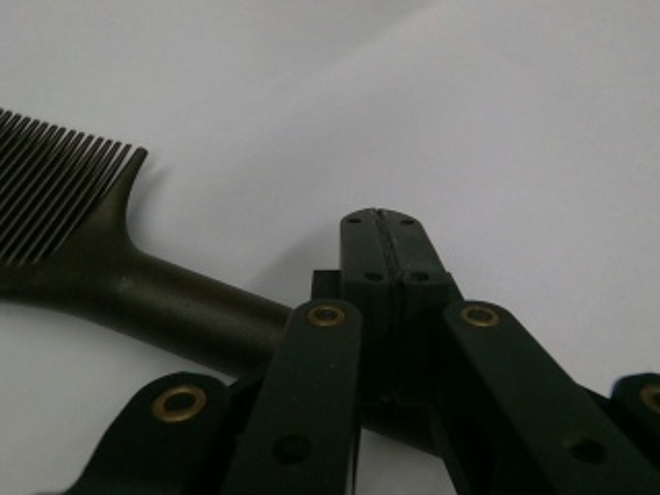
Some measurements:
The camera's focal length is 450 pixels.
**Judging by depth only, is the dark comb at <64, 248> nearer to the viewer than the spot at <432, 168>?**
yes

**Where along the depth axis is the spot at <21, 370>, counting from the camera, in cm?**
about 10.0 centimeters

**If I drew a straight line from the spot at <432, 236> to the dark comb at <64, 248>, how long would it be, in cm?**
about 8.7 centimeters

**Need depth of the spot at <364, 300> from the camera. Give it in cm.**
about 7.8 centimeters

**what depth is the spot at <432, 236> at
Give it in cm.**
about 12.0 centimeters

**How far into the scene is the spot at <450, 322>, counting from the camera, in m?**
about 0.071 meters

